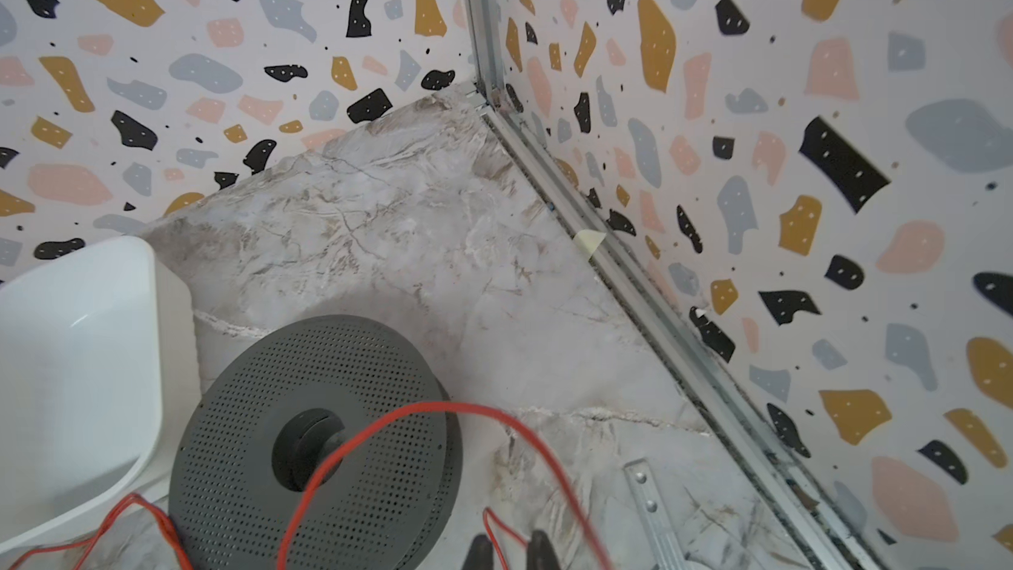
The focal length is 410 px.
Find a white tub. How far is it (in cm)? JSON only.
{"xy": [77, 394], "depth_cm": 39.6}
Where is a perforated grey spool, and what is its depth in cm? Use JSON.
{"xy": [339, 364], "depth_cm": 31.5}
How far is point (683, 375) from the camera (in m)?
0.37
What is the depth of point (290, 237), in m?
0.46
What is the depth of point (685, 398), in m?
0.35
